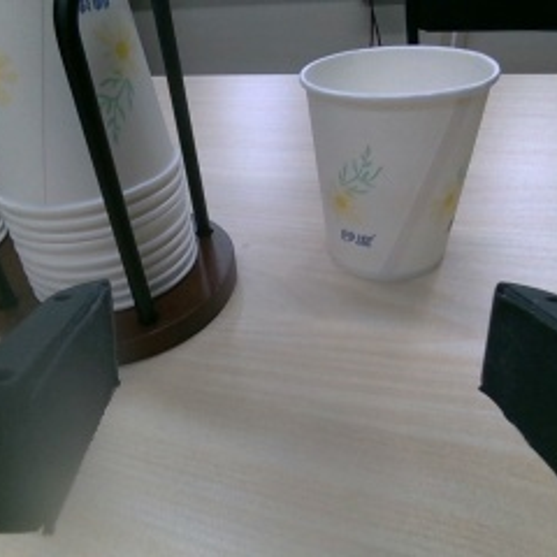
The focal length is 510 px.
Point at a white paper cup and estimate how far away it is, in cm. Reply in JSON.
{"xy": [398, 98], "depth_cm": 16.2}
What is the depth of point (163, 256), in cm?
19.7
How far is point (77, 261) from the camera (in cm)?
18.2
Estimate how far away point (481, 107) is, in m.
0.176
